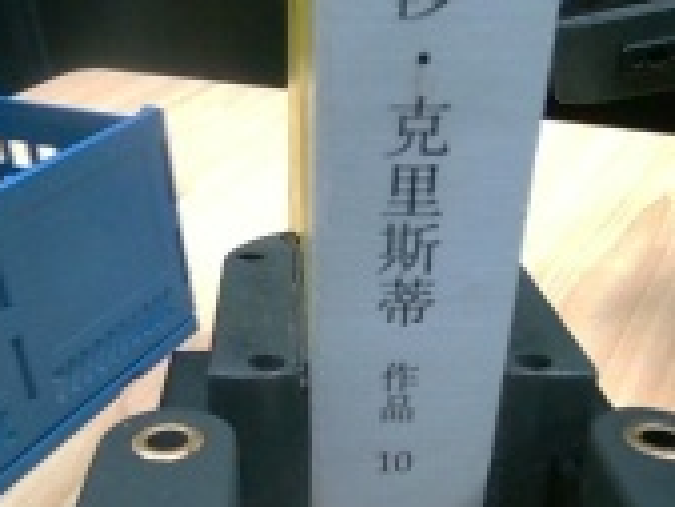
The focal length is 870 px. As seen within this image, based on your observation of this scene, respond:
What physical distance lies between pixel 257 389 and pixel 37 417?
0.228m

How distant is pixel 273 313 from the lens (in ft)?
0.302

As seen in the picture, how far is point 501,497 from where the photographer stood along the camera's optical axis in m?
0.085

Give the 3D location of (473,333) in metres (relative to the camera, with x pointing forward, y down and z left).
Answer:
(0.075, 0.007, -0.011)

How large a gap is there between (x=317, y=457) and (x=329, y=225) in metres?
0.024

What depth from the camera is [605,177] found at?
0.458m

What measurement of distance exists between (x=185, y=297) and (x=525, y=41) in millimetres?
293

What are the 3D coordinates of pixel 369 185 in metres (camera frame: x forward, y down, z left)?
(0.068, -0.005, -0.002)

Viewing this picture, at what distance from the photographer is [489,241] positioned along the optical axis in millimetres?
71

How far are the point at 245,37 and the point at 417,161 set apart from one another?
146.8 cm

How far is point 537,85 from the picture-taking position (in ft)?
0.211

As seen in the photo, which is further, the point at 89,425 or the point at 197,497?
the point at 89,425

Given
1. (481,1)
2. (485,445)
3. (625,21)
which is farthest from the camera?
(625,21)

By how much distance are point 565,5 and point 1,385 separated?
0.705ft

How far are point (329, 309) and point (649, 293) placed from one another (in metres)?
0.311

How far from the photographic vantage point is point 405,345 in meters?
0.076

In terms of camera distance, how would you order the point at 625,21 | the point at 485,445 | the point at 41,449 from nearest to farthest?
1. the point at 485,445
2. the point at 625,21
3. the point at 41,449

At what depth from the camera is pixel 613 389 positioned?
30.7 cm

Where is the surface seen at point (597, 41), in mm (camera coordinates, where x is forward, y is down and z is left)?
(244, -58, -71)

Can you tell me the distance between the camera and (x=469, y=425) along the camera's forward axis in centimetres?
8.0

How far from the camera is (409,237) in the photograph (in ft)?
0.231

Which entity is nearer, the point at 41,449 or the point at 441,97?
the point at 441,97
